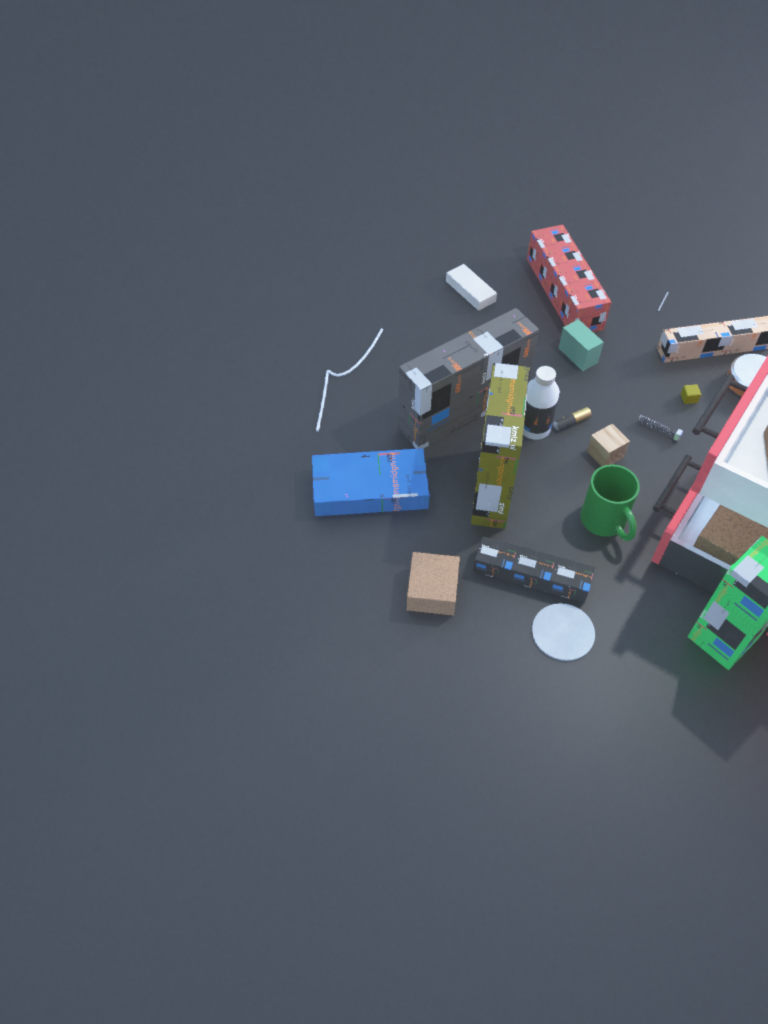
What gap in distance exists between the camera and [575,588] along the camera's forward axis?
4.379 feet

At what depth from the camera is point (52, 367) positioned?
1.625 m

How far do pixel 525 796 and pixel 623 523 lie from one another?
17.69 inches

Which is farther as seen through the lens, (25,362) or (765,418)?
(25,362)

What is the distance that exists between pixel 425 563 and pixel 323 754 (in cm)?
31.0

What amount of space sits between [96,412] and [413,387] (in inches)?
21.97

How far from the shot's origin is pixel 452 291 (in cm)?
173.2

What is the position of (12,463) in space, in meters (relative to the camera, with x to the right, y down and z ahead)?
(-0.609, -0.080, 1.506)

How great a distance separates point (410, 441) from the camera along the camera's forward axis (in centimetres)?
152.6

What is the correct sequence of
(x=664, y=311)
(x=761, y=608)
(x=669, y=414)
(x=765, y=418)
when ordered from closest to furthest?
(x=761, y=608) < (x=765, y=418) < (x=669, y=414) < (x=664, y=311)

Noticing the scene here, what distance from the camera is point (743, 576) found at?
1.157 meters

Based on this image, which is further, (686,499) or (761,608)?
(686,499)

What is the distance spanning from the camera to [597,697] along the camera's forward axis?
1276 millimetres

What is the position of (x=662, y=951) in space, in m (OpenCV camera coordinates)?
(0.332, 0.524, 1.095)

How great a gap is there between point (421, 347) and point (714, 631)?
0.714 meters

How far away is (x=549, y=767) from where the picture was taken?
1.220 metres

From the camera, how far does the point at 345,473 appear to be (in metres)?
1.445
